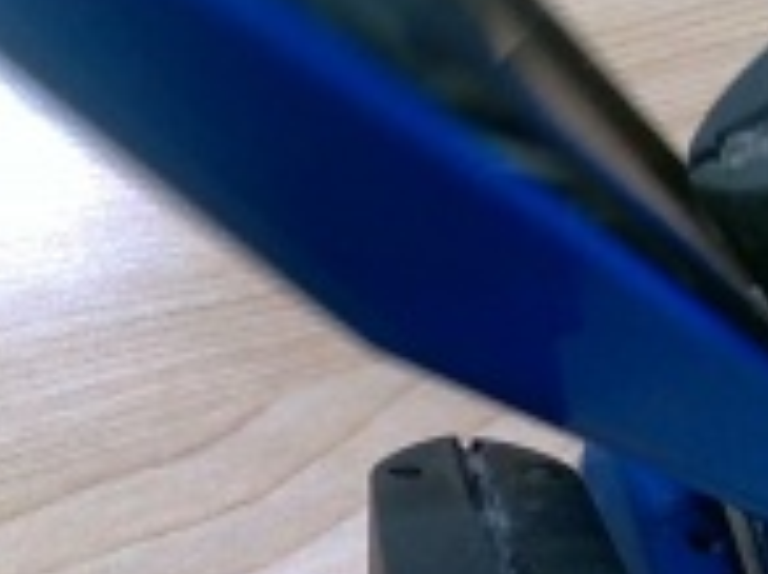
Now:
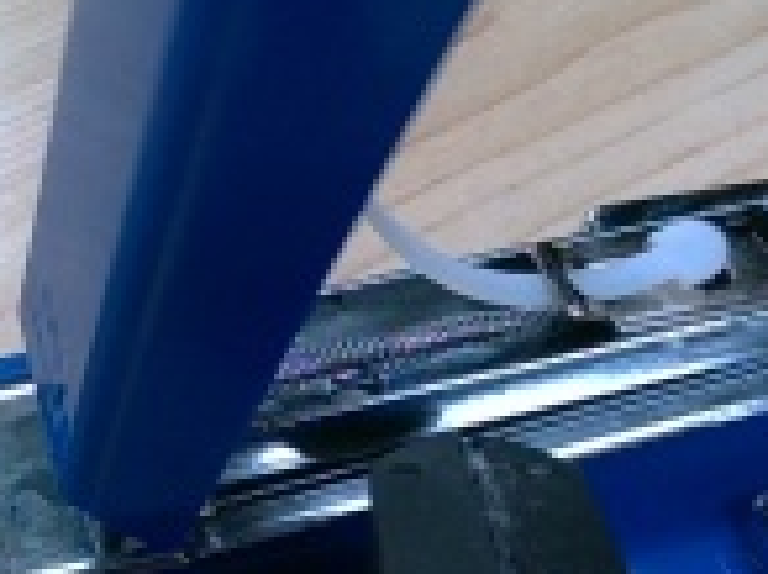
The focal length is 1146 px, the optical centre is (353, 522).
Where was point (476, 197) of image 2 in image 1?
out of view
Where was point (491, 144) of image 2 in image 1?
out of view
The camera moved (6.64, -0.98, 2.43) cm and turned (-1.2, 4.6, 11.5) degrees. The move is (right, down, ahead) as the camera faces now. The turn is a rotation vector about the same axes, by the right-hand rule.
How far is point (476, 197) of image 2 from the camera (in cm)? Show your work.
In image 1: out of view, so can't triangulate
Depth by eye ≈ 16.5 cm
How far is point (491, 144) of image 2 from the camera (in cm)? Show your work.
In image 1: out of view, so can't triangulate
Depth by eye ≈ 17.2 cm
